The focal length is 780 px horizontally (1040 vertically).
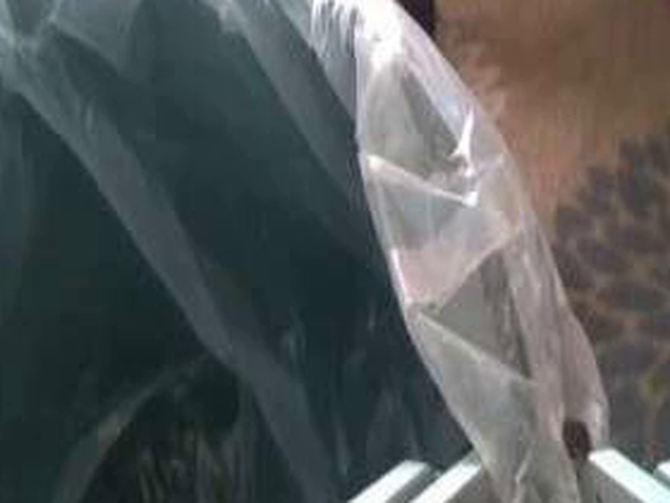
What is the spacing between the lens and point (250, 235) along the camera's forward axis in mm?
229

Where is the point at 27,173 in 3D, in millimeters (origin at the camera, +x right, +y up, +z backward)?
(-75, 15, -213)

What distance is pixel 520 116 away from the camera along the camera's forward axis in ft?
2.602

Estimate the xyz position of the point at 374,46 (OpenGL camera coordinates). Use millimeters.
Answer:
(10, 37, -188)

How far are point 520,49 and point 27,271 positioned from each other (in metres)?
0.713

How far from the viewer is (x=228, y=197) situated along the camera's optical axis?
22.5 centimetres

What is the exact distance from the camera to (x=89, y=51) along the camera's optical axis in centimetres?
20.9

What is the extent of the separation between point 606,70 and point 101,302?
0.669 metres

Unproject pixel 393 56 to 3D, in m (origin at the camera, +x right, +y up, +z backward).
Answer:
(0.014, 0.035, -0.185)

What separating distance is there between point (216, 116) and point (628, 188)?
1.843 ft

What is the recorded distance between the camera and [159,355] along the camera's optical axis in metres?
0.241

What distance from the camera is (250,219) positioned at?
0.744 ft

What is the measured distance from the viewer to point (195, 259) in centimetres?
22.8

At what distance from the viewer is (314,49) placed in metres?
0.196

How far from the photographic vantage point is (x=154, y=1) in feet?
0.673

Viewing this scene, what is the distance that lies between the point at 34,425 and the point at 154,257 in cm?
4.8
